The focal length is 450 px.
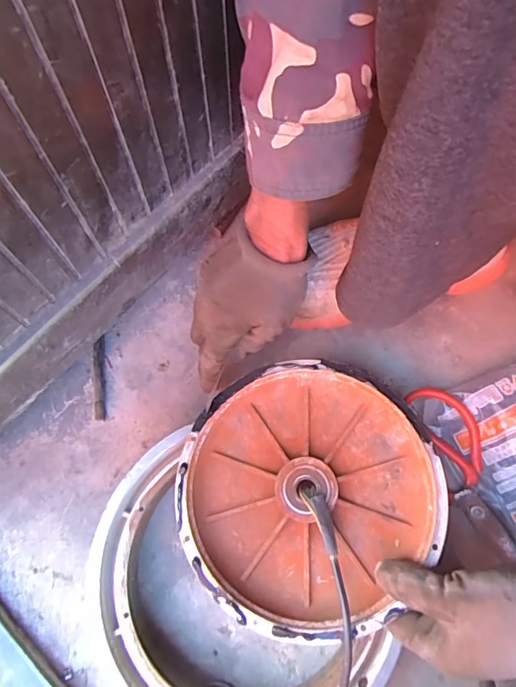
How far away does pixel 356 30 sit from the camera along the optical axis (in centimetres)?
25.9

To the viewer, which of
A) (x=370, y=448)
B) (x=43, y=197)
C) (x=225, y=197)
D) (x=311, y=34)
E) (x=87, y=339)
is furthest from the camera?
(x=225, y=197)

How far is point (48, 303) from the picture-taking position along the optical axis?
37.6cm

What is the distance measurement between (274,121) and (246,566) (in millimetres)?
343

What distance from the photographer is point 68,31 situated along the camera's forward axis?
0.815 ft

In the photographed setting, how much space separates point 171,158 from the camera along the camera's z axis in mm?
388

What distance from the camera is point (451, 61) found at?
0.603ft

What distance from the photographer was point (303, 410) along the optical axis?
412mm

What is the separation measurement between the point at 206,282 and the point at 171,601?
28.8 cm

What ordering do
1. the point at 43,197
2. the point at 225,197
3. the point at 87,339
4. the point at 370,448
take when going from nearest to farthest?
the point at 43,197
the point at 370,448
the point at 87,339
the point at 225,197

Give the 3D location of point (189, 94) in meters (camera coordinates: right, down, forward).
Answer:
(-0.054, -0.197, 0.355)

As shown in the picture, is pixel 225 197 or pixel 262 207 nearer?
pixel 262 207

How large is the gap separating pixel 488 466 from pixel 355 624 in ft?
0.659

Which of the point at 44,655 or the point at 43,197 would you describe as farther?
the point at 44,655

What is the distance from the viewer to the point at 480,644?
0.289 metres

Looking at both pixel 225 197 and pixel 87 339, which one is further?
pixel 225 197

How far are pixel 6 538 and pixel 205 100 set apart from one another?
429mm

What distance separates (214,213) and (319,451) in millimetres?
273

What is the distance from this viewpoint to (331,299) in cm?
45.7

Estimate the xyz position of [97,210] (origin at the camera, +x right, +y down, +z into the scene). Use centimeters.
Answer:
(-12.6, -10.5, 35.6)

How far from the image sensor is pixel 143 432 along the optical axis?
45.4 cm

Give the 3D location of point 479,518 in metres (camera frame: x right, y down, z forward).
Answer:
(0.207, 0.164, 0.422)

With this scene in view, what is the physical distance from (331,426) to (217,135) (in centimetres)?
28.8
